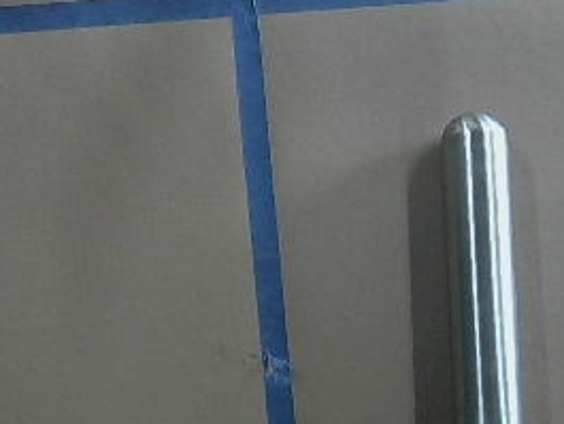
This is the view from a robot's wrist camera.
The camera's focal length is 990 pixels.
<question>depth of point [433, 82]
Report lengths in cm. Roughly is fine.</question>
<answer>About 37 cm from the camera.</answer>
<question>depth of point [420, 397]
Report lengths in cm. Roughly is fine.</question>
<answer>About 36 cm from the camera.</answer>
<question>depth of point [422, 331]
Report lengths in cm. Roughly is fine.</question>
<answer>About 36 cm from the camera.</answer>
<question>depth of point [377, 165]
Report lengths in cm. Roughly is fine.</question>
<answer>About 36 cm from the camera.</answer>
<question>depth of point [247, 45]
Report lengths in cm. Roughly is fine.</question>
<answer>About 37 cm from the camera.</answer>
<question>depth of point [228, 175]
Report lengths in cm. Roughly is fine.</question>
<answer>About 36 cm from the camera.</answer>
